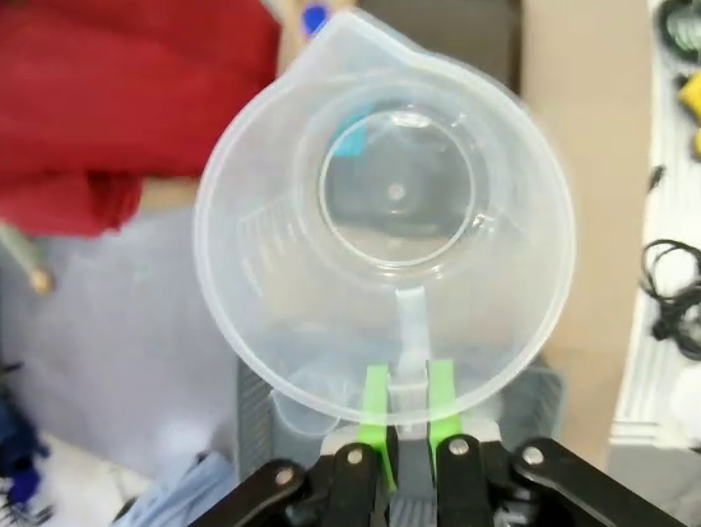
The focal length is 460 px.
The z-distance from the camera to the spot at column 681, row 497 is 1.4 m.
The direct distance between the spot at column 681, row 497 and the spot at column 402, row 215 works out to 2.0 m.
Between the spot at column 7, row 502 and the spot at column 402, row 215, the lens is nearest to the spot at column 402, row 215.
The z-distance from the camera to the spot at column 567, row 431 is 0.7 m.
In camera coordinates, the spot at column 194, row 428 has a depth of 1.9 m.
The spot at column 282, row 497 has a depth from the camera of 0.1 m.
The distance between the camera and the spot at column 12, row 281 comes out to 2.1 m.
